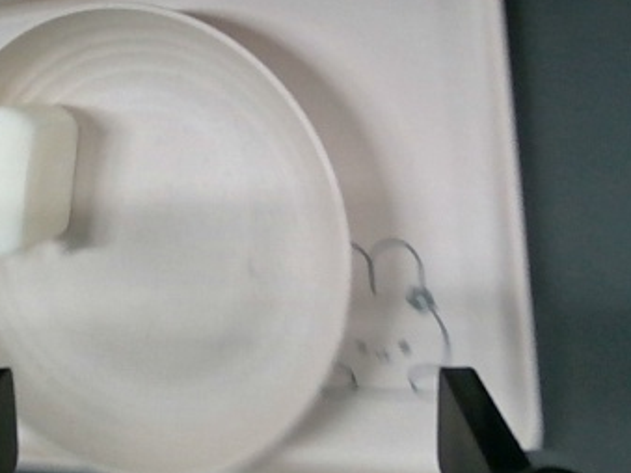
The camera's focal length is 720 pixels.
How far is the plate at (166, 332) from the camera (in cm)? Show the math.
Real size ≈ 20.1 cm
Edges: (33, 28), (250, 461)
Size in the image = √((250 - 33)² + (461 - 28)²) = 484 px
Distance = focal length · real size / size in the image = 720 · 20.1 / 484 = 29.9 cm
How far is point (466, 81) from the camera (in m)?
0.268
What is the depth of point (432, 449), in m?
0.283
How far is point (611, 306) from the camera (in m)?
0.261
